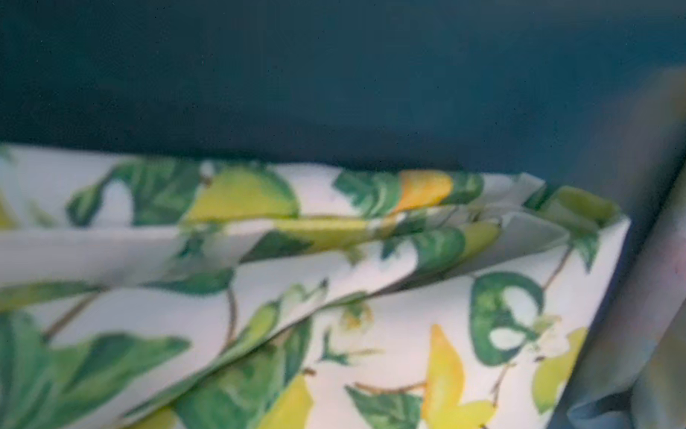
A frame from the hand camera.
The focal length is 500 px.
depth from camera for point (365, 378)
I need it in centimeters. Digits only. Answer: 10.7
Is the distance from the camera to point (491, 415) smaller than the distance from the camera to point (21, 379)? Answer: nope
In this image, which is closer: point (516, 348) or point (272, 122)? Answer: point (272, 122)
Guess how far point (635, 389) is from the lens. I need it in centimeters. Digits only. Answer: 29.3
Range to point (208, 406)? I need it in centimeters. Digits only. Answer: 7.8
what is distance between point (516, 348) and point (21, 379)
I need it in centimeters. Digits only. Answer: 11.6
